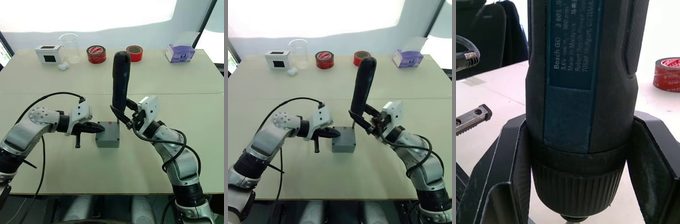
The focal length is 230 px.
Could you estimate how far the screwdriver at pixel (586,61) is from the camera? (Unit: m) Roughly 0.063 m.
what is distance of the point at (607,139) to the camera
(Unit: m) The depth is 0.072 m.
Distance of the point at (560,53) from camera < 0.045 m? no
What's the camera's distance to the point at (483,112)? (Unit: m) Roughly 0.159 m from the viewpoint.
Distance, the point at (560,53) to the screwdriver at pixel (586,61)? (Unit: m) That's roughly 0.008 m.
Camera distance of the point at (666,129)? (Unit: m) Close to 0.074 m.
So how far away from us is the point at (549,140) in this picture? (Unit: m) Roughly 0.074 m.
